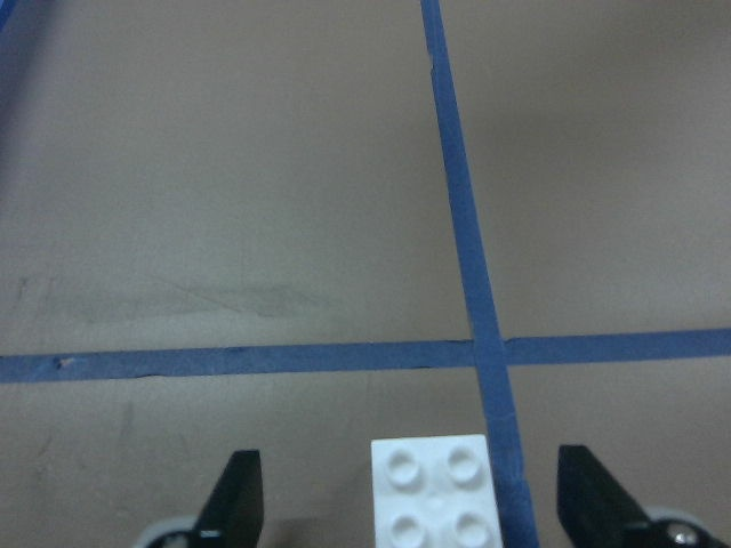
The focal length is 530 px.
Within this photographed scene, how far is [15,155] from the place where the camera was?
237 mm

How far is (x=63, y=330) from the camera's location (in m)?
0.190

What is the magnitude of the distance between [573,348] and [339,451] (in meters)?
0.086

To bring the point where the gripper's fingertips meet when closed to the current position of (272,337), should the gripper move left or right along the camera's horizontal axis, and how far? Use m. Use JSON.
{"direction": "left", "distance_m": 0.045}

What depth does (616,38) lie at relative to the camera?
0.273 meters

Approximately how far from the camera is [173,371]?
0.181 meters

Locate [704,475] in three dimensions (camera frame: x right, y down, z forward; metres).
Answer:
(0.102, 0.061, 0.160)

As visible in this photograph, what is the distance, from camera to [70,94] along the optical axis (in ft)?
0.848

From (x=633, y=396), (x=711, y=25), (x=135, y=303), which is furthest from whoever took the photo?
(x=711, y=25)

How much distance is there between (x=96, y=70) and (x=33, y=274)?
12.2 centimetres

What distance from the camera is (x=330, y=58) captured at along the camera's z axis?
0.269 m

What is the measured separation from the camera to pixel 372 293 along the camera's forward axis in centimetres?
19.5

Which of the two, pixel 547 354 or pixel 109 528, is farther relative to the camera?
pixel 547 354

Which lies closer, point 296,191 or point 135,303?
point 135,303

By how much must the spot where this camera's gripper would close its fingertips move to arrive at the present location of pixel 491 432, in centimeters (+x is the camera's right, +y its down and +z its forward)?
(2.7, -0.8, 0.8)

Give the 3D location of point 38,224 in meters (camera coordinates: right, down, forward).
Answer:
(-0.134, -0.020, 0.216)

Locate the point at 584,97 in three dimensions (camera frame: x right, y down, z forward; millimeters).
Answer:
(102, -83, 250)

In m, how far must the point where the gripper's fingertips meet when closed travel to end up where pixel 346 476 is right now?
0.019

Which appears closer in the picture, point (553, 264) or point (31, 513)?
point (31, 513)

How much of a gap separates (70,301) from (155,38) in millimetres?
160

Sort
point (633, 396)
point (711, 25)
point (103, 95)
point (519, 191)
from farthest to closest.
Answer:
point (711, 25) → point (103, 95) → point (519, 191) → point (633, 396)

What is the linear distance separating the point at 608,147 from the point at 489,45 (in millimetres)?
86

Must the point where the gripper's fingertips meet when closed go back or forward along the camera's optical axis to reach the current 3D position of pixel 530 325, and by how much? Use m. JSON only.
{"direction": "forward", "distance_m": 0.027}

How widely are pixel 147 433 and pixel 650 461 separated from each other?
157 mm

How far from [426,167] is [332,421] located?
4.56 inches

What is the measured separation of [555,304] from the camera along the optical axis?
192mm

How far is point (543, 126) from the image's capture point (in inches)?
9.46
